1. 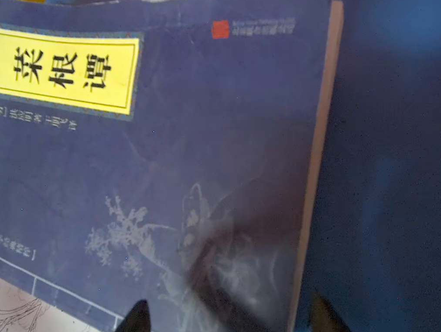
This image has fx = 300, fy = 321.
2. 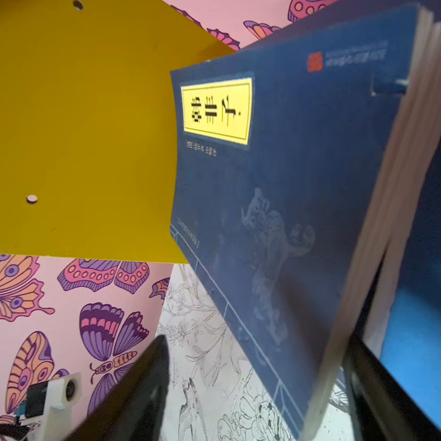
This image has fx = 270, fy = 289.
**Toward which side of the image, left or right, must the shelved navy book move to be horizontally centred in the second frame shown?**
left

